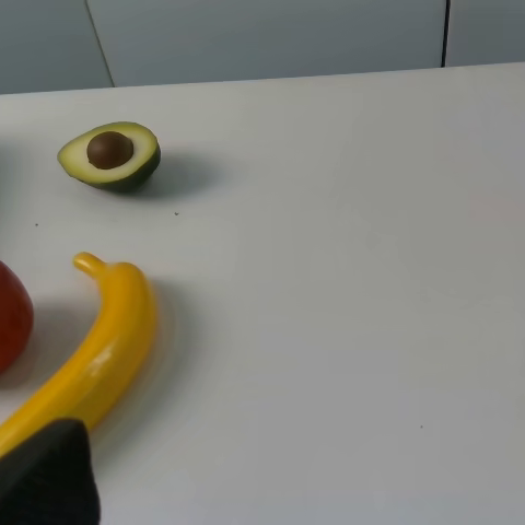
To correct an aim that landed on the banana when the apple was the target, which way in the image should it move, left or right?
left

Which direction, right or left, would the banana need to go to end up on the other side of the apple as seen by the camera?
left

